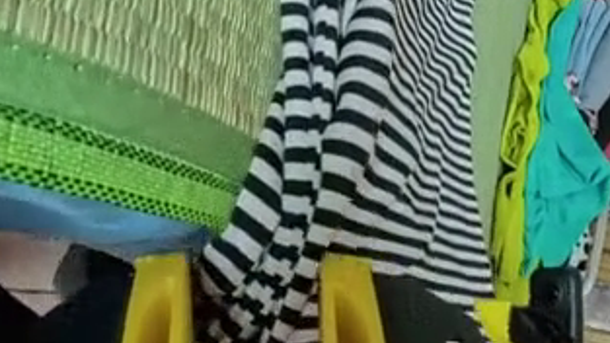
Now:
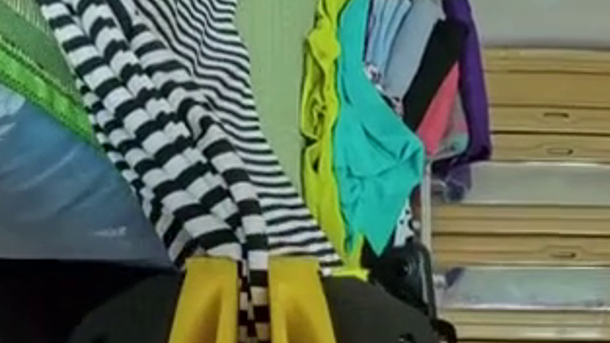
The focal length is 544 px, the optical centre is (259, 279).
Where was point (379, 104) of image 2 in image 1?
[575, 120]
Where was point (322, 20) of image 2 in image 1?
[533, 33]
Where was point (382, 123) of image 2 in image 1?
[577, 144]
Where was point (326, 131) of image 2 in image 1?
[523, 155]
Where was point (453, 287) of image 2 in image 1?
[606, 311]
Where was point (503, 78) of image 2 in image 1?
out of view
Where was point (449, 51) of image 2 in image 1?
out of view
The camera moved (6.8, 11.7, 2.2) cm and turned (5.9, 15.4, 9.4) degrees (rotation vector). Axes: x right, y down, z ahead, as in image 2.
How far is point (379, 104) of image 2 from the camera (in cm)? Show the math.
Match in image 1: (575, 120)
Lens distortion: too large to triangulate
Estimated depth ≈ 148.2 cm
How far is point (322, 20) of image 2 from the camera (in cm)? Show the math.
Match in image 1: (533, 33)
Lens distortion: too large to triangulate
Estimated depth ≈ 125.8 cm
